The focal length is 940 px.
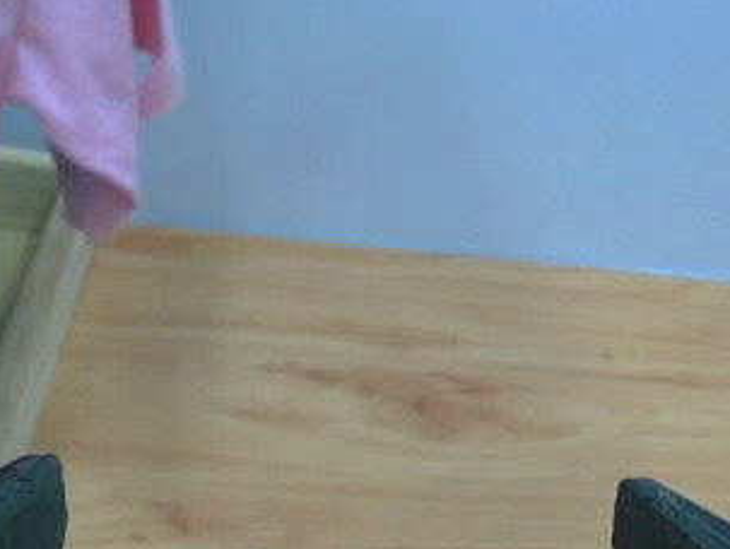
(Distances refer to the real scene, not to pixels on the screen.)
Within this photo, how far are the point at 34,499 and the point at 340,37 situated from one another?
1.512 feet

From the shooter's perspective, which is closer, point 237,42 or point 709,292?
point 237,42

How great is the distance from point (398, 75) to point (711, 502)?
0.996 ft

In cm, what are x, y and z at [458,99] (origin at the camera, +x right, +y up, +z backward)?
(5.7, 10.6, -59.2)

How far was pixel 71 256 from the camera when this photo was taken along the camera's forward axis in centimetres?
50.9

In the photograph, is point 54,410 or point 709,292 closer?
point 54,410

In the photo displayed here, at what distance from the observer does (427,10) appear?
0.558 metres

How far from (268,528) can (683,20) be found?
387 mm

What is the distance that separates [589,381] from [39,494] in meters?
0.474

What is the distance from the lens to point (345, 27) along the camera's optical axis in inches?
21.94

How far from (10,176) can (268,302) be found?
167mm

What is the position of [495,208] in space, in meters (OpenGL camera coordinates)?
(0.086, 0.043, -0.639)

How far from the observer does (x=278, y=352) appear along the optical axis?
1.754 ft

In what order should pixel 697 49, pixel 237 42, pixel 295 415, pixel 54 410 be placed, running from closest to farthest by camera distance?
pixel 54 410, pixel 295 415, pixel 237 42, pixel 697 49

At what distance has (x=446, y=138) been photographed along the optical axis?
60.5cm

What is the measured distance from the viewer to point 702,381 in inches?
23.35

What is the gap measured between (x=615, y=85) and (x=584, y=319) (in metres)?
0.148

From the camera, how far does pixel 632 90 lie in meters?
0.603

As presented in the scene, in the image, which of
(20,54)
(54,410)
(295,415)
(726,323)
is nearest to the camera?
(20,54)

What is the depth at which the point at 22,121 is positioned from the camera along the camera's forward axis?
1.811 ft

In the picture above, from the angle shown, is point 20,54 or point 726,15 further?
point 726,15

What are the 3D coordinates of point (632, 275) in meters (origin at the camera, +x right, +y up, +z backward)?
(0.191, -0.002, -0.682)

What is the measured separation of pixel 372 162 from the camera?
609 mm
